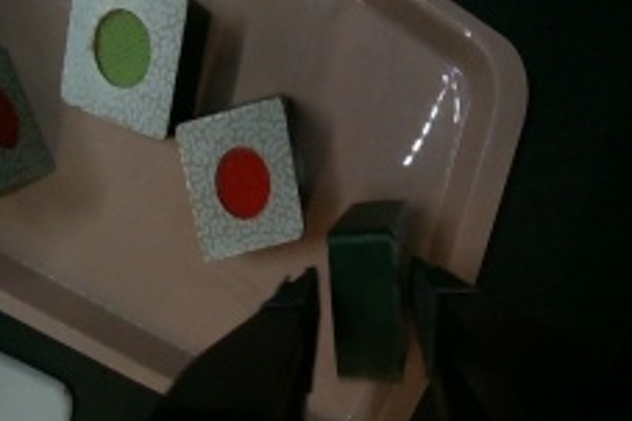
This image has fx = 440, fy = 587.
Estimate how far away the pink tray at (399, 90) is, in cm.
17.0
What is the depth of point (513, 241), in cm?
17.7
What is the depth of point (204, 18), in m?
0.158
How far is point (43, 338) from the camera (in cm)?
19.0
